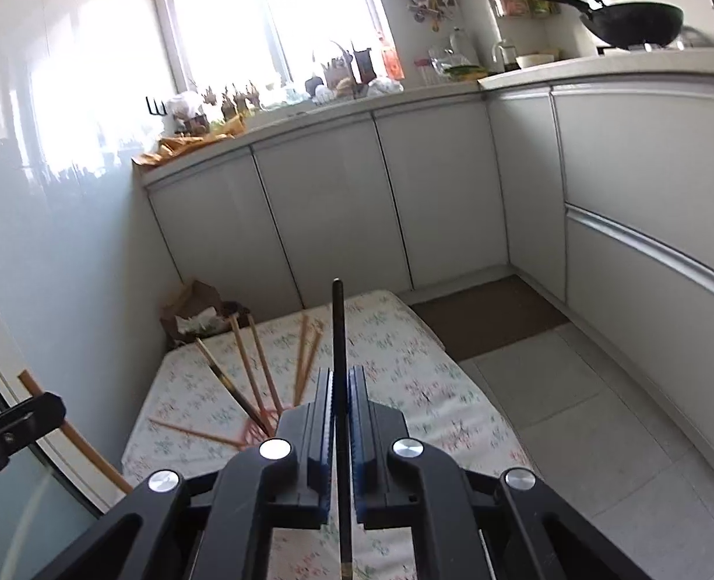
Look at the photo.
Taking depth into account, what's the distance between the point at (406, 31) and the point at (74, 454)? 188.8 cm
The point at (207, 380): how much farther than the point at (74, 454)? 30.6 cm
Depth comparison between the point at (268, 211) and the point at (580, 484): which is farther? the point at (268, 211)
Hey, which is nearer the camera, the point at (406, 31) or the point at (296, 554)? the point at (296, 554)
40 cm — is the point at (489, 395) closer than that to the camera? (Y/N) N
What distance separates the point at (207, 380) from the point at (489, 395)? 68.7 cm
